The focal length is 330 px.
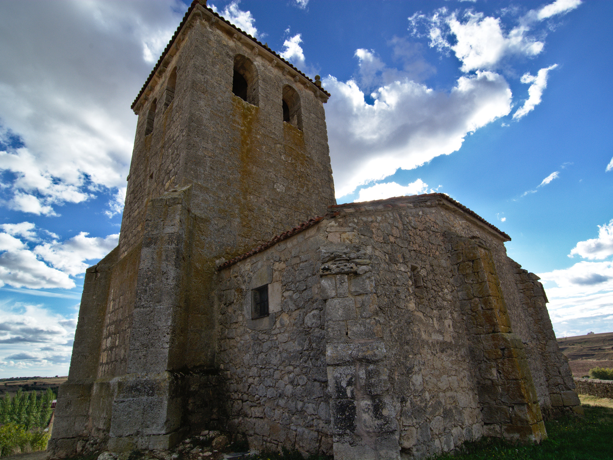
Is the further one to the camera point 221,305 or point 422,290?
point 221,305

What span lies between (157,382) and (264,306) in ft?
7.00

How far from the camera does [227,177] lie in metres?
8.47

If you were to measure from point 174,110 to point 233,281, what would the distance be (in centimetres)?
549

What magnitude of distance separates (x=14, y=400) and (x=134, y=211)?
52.5 metres

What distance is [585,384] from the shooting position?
15.3 metres

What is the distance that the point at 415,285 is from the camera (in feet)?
19.1

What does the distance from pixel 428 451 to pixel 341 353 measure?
199 cm

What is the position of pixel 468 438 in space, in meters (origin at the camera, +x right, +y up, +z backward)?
(2.66, -3.41, -5.37)

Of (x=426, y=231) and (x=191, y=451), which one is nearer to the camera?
(x=191, y=451)

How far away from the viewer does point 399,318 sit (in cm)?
512

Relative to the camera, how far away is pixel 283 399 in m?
5.32

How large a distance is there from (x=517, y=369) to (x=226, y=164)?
7.64 metres

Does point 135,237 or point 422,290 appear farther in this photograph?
point 135,237

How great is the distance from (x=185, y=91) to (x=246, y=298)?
596cm

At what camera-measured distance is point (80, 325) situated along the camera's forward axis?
8.46 metres

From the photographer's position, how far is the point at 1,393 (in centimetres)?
6484

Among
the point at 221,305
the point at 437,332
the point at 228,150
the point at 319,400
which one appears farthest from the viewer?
the point at 228,150

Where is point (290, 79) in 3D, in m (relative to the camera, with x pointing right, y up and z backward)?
(-0.54, 5.38, -11.91)

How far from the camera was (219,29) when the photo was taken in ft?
34.0

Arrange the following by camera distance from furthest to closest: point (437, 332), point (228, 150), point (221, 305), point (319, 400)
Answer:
point (228, 150)
point (221, 305)
point (437, 332)
point (319, 400)

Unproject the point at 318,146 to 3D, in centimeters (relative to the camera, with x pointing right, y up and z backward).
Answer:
(42, 288, -1144)

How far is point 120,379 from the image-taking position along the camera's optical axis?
18.2 feet
